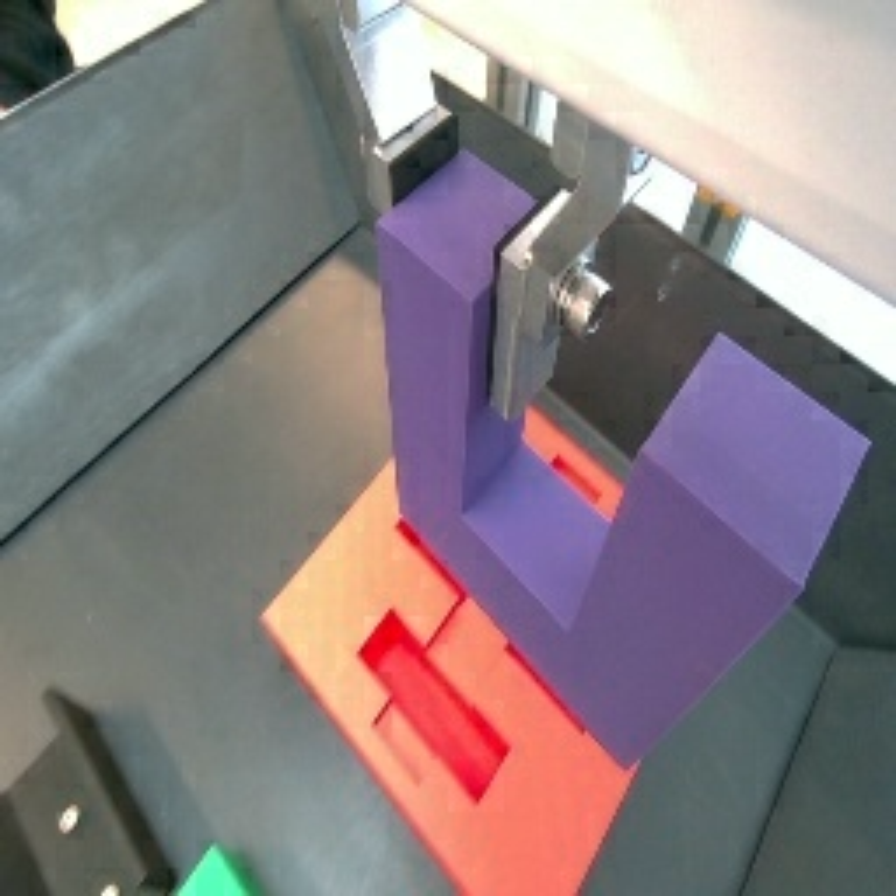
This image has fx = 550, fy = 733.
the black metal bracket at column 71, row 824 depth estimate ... 35.6 cm.
